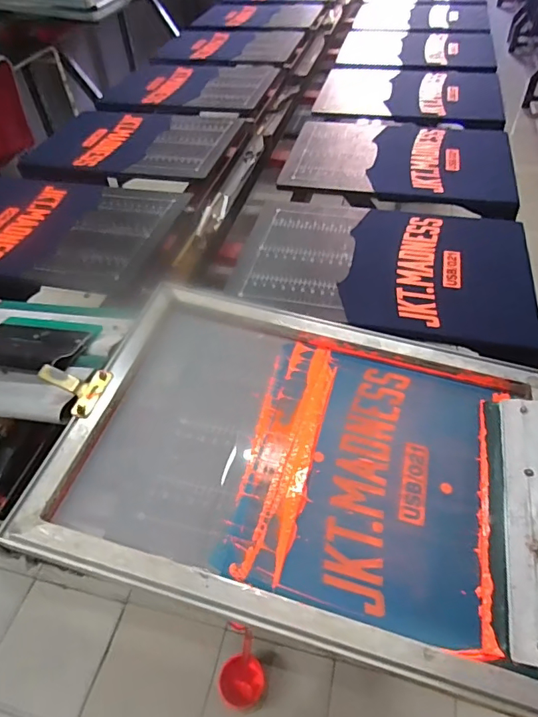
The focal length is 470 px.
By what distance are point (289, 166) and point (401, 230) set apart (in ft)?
1.30

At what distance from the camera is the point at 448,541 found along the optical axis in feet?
1.91

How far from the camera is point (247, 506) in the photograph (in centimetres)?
60.6

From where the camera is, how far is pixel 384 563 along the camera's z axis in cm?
56.3

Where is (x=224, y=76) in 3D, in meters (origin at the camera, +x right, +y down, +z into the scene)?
(-0.162, -1.022, 1.679)

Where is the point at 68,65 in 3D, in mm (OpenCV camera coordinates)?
(-1018, -1490, 2355)

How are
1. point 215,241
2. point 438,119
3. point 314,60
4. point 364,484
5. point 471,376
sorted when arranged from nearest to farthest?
1. point 364,484
2. point 471,376
3. point 215,241
4. point 438,119
5. point 314,60

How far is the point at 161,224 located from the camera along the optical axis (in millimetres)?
1084

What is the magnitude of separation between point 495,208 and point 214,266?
641 mm

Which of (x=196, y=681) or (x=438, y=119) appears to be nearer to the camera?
(x=196, y=681)

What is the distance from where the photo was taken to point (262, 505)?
0.60 meters

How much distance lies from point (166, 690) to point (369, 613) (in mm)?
934

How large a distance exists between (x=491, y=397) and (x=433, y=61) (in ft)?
4.90

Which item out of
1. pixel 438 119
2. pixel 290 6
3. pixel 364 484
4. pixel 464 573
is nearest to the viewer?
pixel 464 573

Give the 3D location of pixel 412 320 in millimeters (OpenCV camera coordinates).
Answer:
(264, -70, 854)

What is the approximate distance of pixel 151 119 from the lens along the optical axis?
1482 millimetres

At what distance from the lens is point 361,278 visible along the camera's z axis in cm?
92.3

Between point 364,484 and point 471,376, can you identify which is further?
point 471,376

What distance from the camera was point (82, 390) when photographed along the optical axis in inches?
26.45

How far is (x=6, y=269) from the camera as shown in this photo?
1.01m

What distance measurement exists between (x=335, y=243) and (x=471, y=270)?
0.28 metres

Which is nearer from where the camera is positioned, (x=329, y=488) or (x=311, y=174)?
(x=329, y=488)

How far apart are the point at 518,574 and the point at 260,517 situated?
0.31 meters
